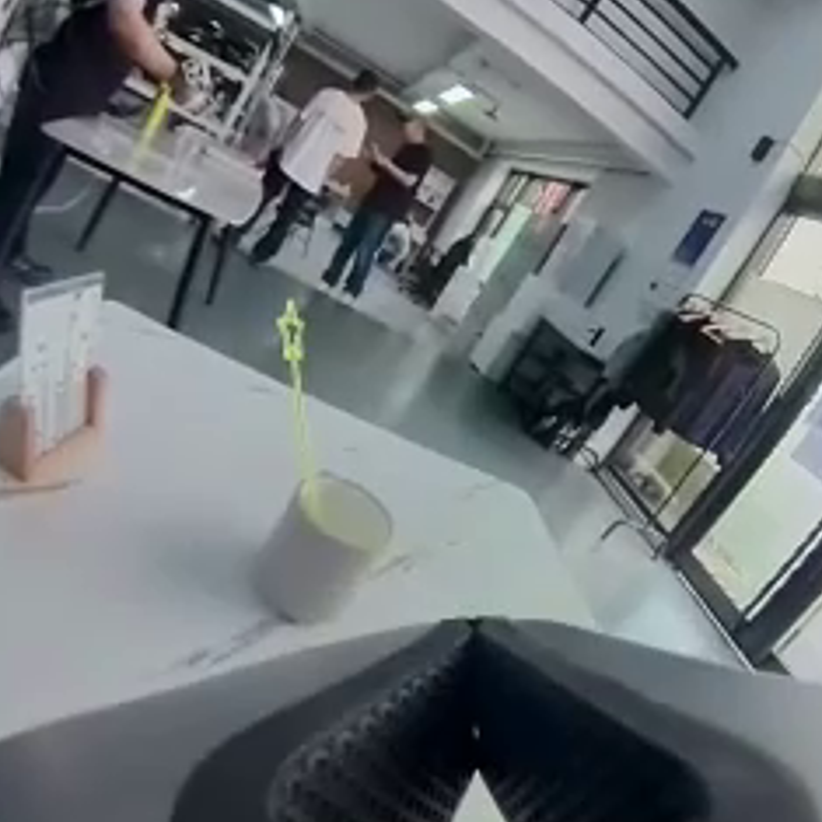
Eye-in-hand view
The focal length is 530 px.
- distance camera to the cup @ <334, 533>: 14 inches
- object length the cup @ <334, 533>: 5 inches
